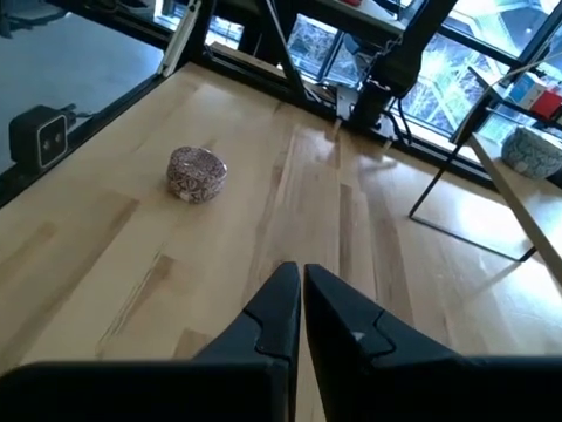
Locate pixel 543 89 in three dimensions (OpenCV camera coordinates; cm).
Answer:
(147.9, -68.3, 216.4)

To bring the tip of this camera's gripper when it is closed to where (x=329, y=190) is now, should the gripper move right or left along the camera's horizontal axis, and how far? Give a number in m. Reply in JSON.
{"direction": "right", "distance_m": 0.062}

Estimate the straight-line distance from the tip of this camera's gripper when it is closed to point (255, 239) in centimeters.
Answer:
31.1

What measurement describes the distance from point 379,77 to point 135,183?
497mm

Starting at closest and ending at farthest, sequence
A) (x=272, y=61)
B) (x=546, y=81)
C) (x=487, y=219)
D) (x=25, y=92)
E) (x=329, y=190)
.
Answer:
(x=329, y=190)
(x=487, y=219)
(x=272, y=61)
(x=25, y=92)
(x=546, y=81)

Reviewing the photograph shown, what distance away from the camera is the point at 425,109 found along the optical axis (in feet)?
11.286

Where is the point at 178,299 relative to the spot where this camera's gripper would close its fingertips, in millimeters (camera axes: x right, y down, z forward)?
(-96, 57, 216)

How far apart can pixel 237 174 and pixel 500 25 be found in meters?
3.778

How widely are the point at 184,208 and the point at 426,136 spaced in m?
0.630

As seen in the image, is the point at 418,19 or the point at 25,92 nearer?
the point at 418,19

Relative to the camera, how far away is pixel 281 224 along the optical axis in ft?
1.494

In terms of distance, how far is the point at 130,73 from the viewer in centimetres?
60.4

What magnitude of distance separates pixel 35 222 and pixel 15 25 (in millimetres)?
2694

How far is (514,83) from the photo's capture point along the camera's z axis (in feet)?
7.875

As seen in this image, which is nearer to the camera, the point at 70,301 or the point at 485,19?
the point at 70,301

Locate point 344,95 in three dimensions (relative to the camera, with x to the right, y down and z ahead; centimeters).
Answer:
(14.0, -25.4, 84.1)

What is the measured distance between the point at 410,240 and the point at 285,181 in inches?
7.62

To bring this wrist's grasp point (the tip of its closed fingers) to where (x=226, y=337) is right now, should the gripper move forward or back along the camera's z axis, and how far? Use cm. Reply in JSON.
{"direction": "back", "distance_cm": 4.5}

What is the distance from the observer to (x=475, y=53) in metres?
3.290

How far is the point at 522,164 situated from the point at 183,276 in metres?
0.392

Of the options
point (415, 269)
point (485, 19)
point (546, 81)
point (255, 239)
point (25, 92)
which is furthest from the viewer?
point (485, 19)

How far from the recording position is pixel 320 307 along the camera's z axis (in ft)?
0.277

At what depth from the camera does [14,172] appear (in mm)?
353

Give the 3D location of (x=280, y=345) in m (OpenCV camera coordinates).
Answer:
(0.000, 0.022, 0.062)

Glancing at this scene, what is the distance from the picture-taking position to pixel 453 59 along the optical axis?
129.98 inches

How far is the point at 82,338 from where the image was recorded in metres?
0.271
